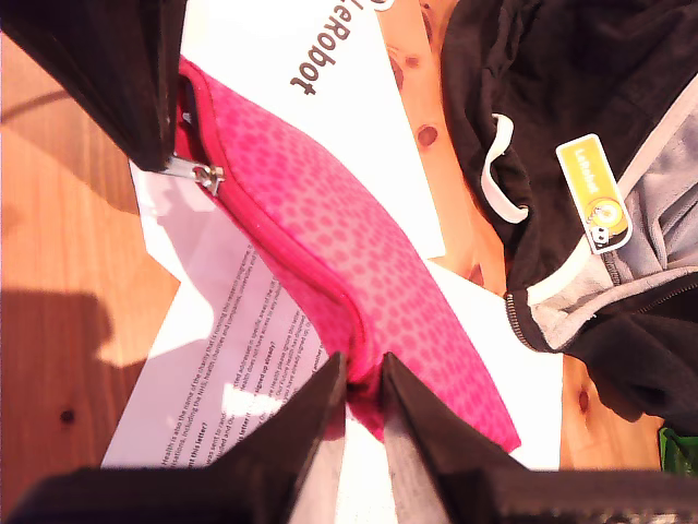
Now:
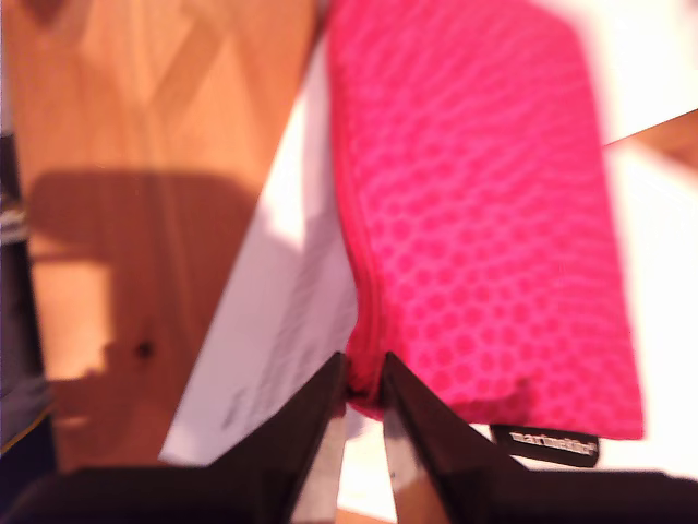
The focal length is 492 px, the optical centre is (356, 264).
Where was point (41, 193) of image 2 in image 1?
out of view
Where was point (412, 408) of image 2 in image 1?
on the gripper
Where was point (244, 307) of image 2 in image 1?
[154, 381]
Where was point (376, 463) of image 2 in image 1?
hidden
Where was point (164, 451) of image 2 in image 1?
hidden
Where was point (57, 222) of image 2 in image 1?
[4, 313]
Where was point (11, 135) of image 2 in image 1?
out of view
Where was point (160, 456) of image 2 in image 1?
hidden
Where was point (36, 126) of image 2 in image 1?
out of view
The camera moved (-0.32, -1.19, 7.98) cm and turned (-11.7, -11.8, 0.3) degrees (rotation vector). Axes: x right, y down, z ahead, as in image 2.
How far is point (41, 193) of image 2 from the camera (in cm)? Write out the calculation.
Match in image 1: out of view, so can't triangulate
Depth ≈ 19.0 cm
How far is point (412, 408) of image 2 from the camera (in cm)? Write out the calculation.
Match in image 1: it moves with the camera, so can't triangulate
Depth ≈ 9.8 cm
